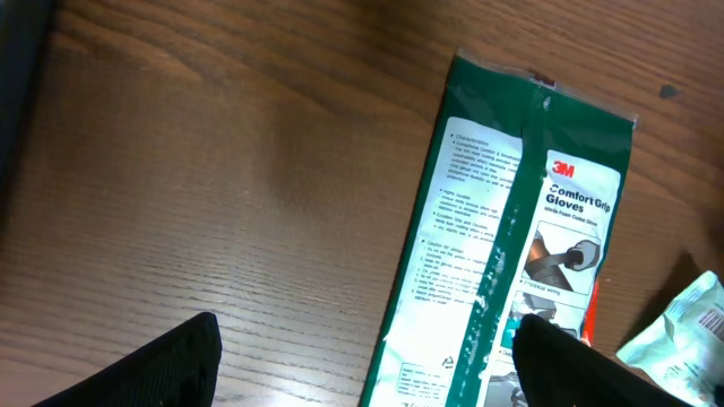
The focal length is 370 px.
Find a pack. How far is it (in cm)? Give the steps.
Position in the image: (503, 256)
Edge pixels: (409, 229), (596, 279)
Span in pixels = √((596 - 409)² + (279 - 229)²) = 194 px
Physical span ≈ 13.1 cm
Depth = focal length × physical span / span in pixels = 370 × 13.1 / 194 = 25.0 cm
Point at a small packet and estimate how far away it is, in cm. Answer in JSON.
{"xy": [674, 351], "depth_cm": 26.6}
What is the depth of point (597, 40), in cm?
25.7
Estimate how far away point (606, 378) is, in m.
0.062
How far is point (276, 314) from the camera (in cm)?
22.7
